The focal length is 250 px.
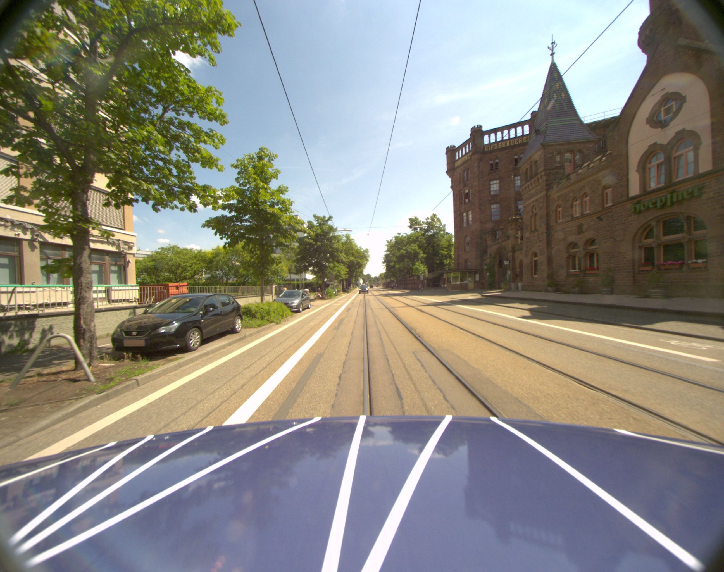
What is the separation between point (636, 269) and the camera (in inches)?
540

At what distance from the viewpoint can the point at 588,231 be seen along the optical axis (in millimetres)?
16904

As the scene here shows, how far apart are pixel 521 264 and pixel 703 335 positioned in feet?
66.1

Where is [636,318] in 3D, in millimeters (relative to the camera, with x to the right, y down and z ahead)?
(10189, 1089, 9465)

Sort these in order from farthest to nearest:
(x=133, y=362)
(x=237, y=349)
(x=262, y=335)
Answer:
(x=262, y=335)
(x=237, y=349)
(x=133, y=362)

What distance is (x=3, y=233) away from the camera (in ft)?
41.7

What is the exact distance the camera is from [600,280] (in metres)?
15.7

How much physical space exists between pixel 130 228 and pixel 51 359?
59.1ft

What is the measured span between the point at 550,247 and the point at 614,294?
643 cm

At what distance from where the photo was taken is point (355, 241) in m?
58.9

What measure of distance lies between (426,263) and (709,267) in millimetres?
59022

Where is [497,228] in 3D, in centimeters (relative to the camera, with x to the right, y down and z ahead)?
(1880, -843, 3575)

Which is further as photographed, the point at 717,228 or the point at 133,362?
the point at 717,228

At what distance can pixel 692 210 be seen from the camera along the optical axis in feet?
36.8

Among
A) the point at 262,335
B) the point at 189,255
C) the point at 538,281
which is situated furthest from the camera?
the point at 189,255

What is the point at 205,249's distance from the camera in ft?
120

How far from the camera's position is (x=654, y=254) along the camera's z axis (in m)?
12.9

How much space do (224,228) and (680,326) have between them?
17.0 metres

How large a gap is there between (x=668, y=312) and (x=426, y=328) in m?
8.86

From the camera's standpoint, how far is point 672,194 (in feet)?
38.9

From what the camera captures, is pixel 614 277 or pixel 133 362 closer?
pixel 133 362

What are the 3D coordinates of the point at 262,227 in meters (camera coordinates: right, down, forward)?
(-4.94, -3.00, 12.47)
